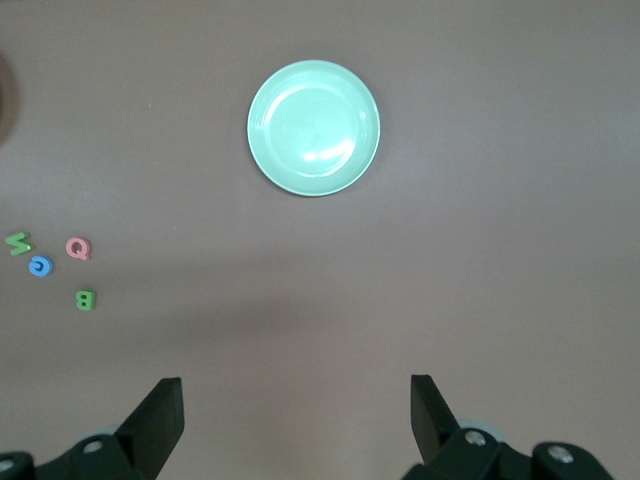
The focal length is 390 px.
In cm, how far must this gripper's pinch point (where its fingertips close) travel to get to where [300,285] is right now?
45.7

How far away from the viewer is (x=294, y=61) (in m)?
0.586

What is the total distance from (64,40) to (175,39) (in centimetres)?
16.7

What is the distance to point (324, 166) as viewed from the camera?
1.961 feet

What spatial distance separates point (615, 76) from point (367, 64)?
38.5 centimetres

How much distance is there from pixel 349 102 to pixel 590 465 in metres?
0.558

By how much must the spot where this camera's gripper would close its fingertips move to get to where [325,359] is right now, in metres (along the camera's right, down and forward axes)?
(0.016, 0.133, 0.469)

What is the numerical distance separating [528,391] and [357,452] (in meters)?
0.305

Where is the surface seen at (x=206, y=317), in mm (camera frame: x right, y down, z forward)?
(-187, 123, 624)

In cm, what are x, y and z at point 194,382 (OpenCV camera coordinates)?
(-21.1, 23.2, 63.5)

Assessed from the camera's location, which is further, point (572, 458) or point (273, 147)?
point (273, 147)

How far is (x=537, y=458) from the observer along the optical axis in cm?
9.5

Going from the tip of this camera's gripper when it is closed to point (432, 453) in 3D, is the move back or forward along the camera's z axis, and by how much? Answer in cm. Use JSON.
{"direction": "back", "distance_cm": 4.5}

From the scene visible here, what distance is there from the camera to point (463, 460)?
3.74 inches

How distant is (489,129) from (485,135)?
11 mm

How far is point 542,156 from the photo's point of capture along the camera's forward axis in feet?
1.985

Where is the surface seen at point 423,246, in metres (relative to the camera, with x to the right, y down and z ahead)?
(0.161, 0.008, 0.617)

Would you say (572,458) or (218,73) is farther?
(218,73)

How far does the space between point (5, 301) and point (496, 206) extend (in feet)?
2.632

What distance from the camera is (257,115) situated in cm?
57.7

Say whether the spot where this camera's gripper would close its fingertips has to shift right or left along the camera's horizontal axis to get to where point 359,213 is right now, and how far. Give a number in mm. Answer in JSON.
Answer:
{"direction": "right", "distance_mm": 69}

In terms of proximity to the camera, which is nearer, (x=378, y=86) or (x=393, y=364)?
(x=378, y=86)

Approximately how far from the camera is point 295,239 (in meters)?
0.613

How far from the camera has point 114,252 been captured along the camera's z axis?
2.008 feet

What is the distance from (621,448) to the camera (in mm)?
655
